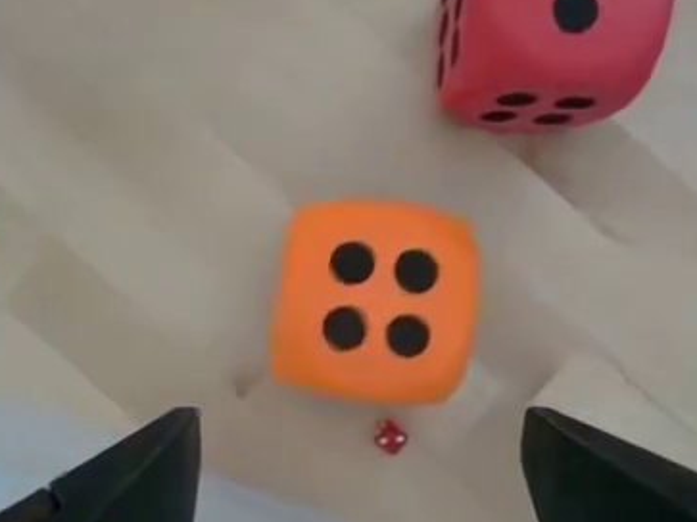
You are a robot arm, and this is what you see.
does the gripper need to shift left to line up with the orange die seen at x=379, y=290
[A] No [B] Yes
A
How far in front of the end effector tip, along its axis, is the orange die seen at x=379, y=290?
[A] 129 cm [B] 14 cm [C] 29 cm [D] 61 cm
B
